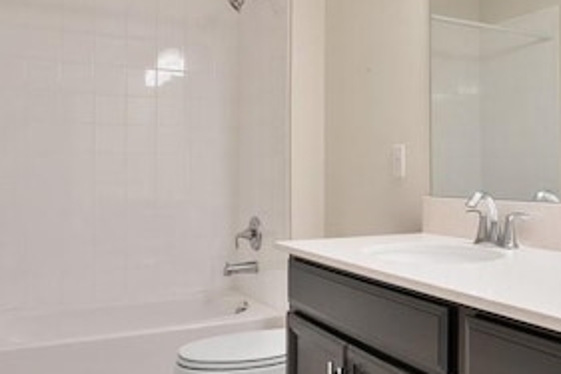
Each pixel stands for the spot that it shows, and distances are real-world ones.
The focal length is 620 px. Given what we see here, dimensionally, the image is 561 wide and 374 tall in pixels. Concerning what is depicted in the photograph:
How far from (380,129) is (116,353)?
4.43ft

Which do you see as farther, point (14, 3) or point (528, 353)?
point (14, 3)

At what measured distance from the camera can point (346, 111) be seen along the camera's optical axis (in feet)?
8.48

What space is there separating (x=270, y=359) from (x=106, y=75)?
1879mm

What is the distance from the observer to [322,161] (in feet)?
9.13

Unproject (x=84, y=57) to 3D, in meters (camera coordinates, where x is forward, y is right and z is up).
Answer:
(3.32, -0.92, 0.64)

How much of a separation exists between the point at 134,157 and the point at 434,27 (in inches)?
73.4

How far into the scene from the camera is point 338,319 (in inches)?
59.9

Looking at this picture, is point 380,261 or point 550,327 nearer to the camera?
point 550,327

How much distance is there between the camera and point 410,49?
2.16 m

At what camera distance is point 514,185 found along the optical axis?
1721 millimetres

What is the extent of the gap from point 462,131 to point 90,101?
2040mm

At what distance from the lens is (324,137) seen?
2.78m

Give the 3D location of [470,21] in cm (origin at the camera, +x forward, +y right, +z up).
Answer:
(191, 61, 53)

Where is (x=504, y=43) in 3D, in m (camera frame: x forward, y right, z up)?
(1.77, 0.67, 0.43)

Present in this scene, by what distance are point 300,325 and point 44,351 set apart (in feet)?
4.01

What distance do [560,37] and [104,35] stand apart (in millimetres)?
2420

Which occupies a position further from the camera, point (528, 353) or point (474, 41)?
point (474, 41)

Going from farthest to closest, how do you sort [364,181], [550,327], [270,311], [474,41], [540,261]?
1. [270,311]
2. [364,181]
3. [474,41]
4. [540,261]
5. [550,327]

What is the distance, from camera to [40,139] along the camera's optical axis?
10.7 feet

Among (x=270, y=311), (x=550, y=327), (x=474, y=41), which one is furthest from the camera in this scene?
(x=270, y=311)

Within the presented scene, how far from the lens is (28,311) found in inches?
127

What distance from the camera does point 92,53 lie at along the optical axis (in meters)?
3.33
